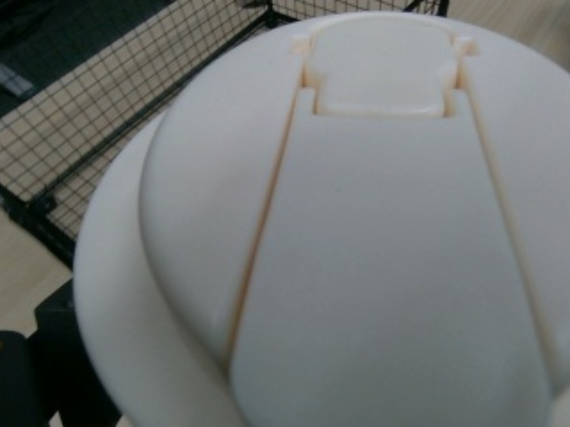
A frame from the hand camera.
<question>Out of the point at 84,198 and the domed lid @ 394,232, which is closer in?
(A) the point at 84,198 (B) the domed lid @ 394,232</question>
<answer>(B)</answer>
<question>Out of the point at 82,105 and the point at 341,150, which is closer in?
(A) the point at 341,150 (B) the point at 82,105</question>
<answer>(A)</answer>
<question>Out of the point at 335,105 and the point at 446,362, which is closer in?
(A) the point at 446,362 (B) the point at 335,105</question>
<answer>(A)</answer>
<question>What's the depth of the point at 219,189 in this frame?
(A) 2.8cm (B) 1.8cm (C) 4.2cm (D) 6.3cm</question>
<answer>(D)</answer>
